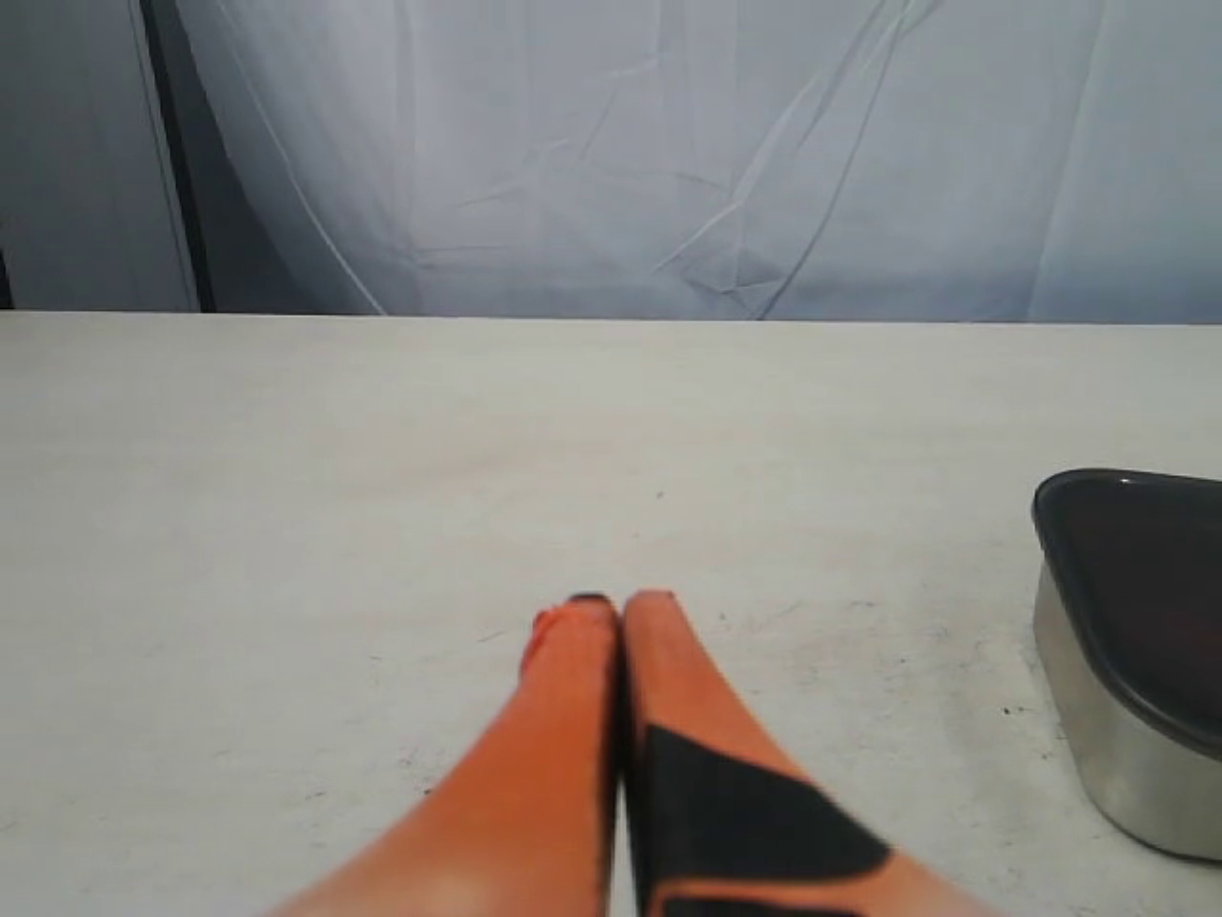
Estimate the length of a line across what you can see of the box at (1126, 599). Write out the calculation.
Physical size ≈ 15.0 cm
Edge pixels: (1126, 470), (1126, 833)
Apparent size = 833 - 470 = 363 px
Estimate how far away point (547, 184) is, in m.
0.71
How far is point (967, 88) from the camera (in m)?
0.69
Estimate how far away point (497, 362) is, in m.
0.63
